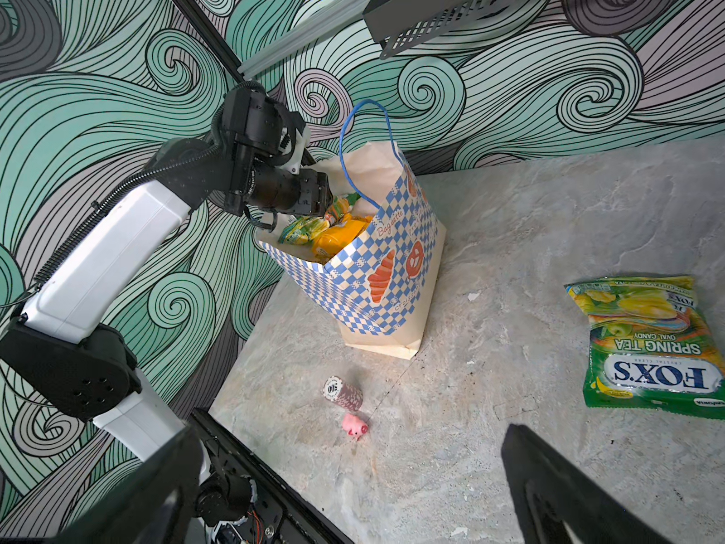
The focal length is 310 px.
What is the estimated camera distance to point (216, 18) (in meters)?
0.69

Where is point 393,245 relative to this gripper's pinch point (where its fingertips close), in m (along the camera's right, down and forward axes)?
(0.045, -0.082, 0.312)

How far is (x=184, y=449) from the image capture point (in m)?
0.08

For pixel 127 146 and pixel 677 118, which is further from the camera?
pixel 127 146

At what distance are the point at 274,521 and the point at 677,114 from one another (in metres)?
0.90

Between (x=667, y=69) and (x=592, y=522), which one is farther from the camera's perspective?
(x=667, y=69)

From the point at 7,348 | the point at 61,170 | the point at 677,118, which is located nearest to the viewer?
the point at 7,348

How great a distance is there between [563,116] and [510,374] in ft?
1.49

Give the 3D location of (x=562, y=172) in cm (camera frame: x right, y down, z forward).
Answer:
(37.7, -17.8, 59.2)

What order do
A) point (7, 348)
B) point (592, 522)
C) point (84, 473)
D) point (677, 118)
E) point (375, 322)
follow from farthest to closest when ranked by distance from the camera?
point (84, 473), point (677, 118), point (375, 322), point (7, 348), point (592, 522)

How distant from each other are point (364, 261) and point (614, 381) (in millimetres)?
319

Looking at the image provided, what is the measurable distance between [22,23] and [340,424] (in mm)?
857

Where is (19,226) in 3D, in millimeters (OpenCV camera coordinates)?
(-613, -76, 522)

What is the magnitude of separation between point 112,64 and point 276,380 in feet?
2.31

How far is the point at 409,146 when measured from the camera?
2.563 ft

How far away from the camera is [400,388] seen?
1.750ft

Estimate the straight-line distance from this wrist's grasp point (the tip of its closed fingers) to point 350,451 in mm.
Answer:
485

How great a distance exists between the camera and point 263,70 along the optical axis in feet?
2.53

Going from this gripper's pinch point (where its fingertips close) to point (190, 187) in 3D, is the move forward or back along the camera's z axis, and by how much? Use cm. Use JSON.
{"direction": "forward", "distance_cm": 23.9}

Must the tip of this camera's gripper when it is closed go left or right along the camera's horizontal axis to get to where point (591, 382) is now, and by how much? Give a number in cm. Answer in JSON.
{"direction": "right", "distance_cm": 27.5}

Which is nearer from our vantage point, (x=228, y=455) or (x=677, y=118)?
(x=677, y=118)

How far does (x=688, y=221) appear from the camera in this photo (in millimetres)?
446

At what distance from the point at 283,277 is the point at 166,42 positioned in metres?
0.58

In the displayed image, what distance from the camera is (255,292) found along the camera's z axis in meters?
0.90

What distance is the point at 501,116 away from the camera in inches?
24.55

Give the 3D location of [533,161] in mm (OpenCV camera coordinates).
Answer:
(348, -212, 638)

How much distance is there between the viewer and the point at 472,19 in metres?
0.37
